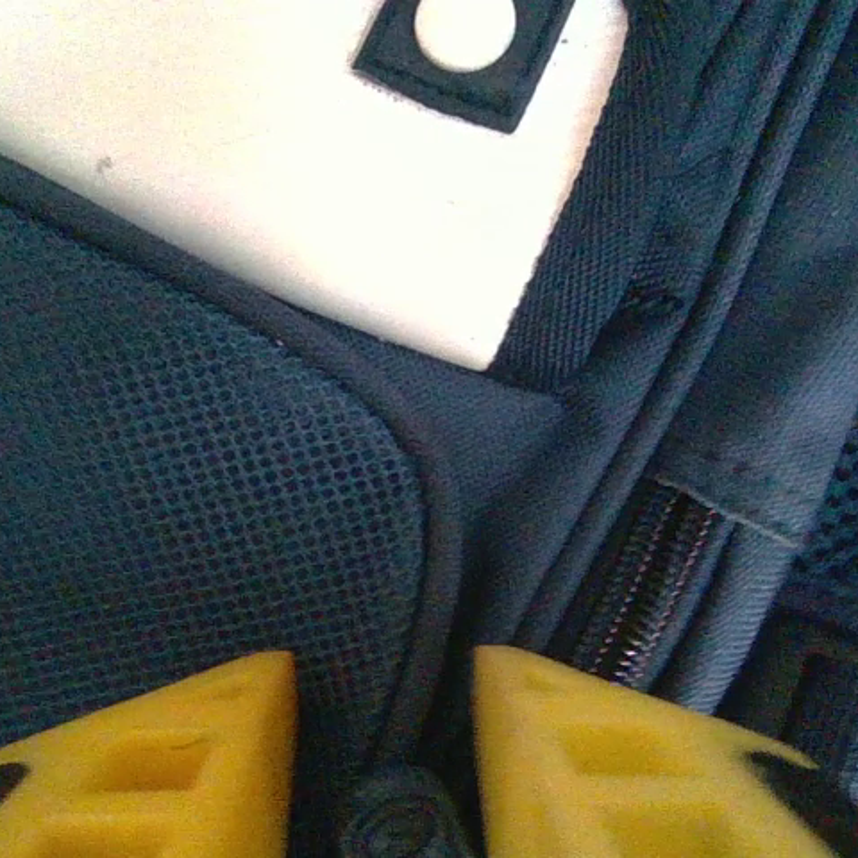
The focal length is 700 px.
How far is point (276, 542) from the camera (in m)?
0.093
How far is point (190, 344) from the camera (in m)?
0.095
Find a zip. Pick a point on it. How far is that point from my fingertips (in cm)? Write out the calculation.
Where the fingertips would meet: at (385, 685), depth ≈ 9.4 cm
Zip: at (665, 540), depth ≈ 9.8 cm
Ahead = object depth − fingertip depth = 9.8 − 9.4 = 0.4 cm
Right of the fingertips ≈ 4.0 cm
Down from the fingertips ≈ -1.9 cm
Distance = √(ahead² + right² + down²) = √(0.4² + 4.0² + (-1.9)²) = 4.4 cm
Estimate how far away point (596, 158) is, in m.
0.101
